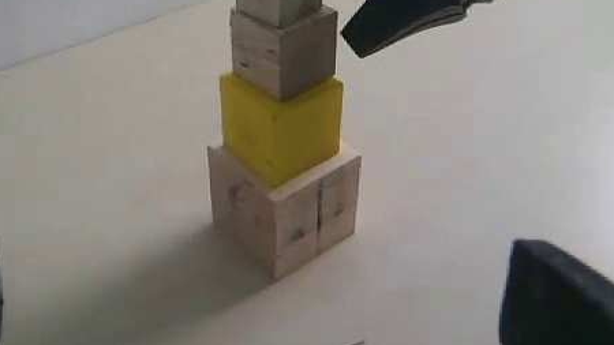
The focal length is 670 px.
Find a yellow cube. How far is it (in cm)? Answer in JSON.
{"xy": [280, 141], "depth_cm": 42.7}
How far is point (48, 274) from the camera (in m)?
0.490
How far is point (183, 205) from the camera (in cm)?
54.6
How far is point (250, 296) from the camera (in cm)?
46.9
